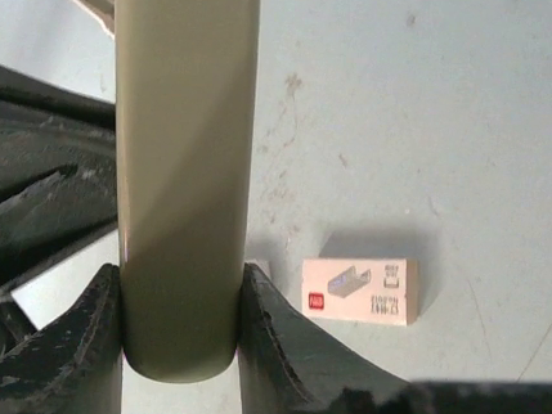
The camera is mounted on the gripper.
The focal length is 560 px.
What's the depth of the point at (480, 268) in this frame?
1) 0.268 meters
2) 0.494 meters
3) 0.145 meters
Answer: 1) 0.268 meters
So how far away from us is the point at (480, 229) in this picture?
1) 0.269 meters
2) 1.170 meters
3) 2.439 meters
4) 0.561 meters
Answer: 1) 0.269 meters
Which is the far one, the point at (281, 12) or the point at (32, 205)?
1) the point at (281, 12)
2) the point at (32, 205)
Answer: 1) the point at (281, 12)
Which of these is closer to the viewer: the point at (18, 246) or the point at (171, 253)?
1) the point at (171, 253)
2) the point at (18, 246)
Answer: 1) the point at (171, 253)
Can you tell how far the point at (411, 378) is from the camera?
1) 1.310 meters
2) 0.130 meters
3) 0.606 meters
4) 0.280 meters
Answer: 4) 0.280 meters
